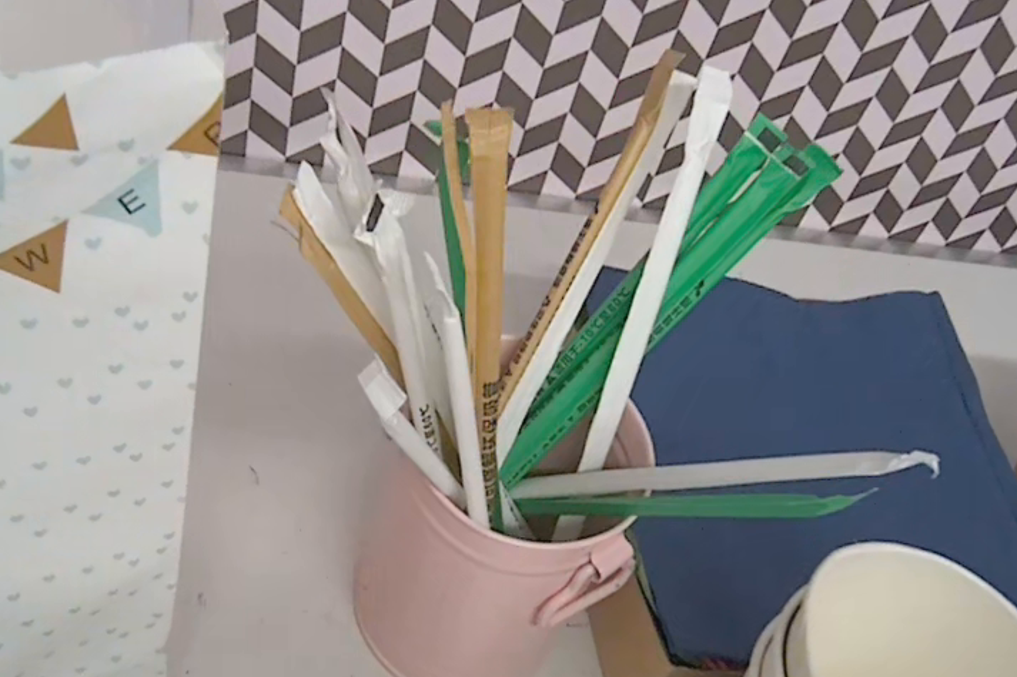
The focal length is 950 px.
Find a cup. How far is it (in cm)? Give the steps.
Position in the image: (467, 596)
Edge pixels: (358, 558), (569, 619)
Span in pixels = √((569 - 358)² + (619 - 558)²) = 220 px
True span ≈ 8.4 cm
Depth = focal length × true span / span in pixels = 950 × 8.4 / 220 = 36.3 cm
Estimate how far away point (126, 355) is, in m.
0.22
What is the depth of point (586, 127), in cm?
61.5
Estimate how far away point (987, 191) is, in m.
0.69
